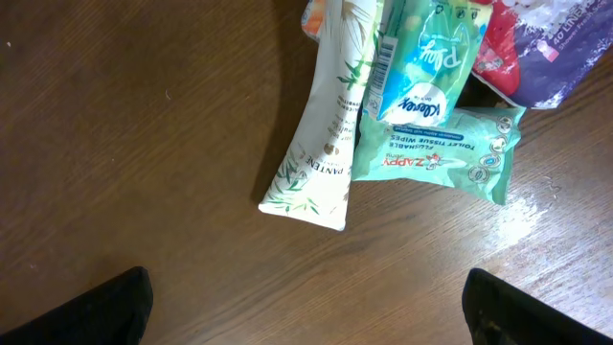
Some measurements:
[INFO] gripper-closest of the purple pack located at 532,43 and the white tube located at 321,126: The white tube.
[INFO] depth at the tissue pack located at 421,57: 18.1 cm.
[INFO] left or right from the fingertips to the green wipes pack located at 436,158: Right.
[INFO] Vertical direction from the gripper axis to the tissue pack located at 421,57 in wrist view: Up.
[INFO] the tissue pack located at 421,57 left-right relation to gripper: Right.
[INFO] the green wipes pack located at 436,158 distance along gripper axis: 14.9 cm.
